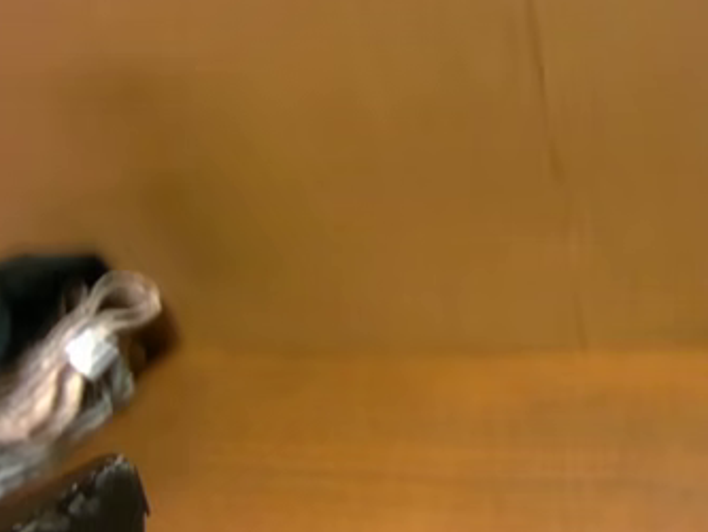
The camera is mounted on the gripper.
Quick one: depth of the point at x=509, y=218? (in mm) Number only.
572
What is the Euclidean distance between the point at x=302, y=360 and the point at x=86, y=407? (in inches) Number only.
8.5
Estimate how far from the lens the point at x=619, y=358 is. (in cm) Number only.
58.1
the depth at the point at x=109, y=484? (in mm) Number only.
94
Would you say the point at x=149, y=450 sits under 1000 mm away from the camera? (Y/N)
Y.
